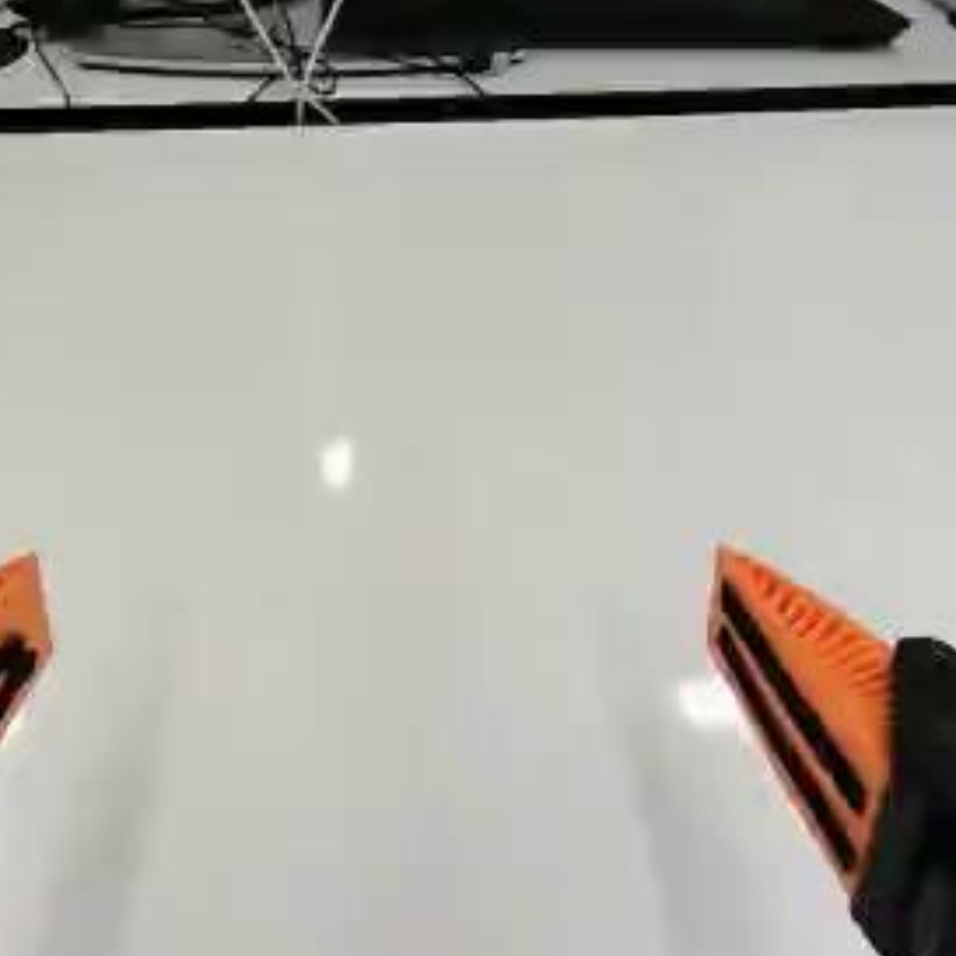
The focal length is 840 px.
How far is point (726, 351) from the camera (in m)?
0.396
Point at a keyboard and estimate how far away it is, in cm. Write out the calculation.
Position in the image: (407, 8)
Endpoints: (344, 10), (894, 10)
Apparent size = 894 - 344 = 550 px
Actual size ≈ 42.4 cm
Depth = focal length * actual size / apparent size = 840 * 42.4 / 550 = 64.8 cm
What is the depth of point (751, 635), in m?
0.159
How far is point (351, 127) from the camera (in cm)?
55.5
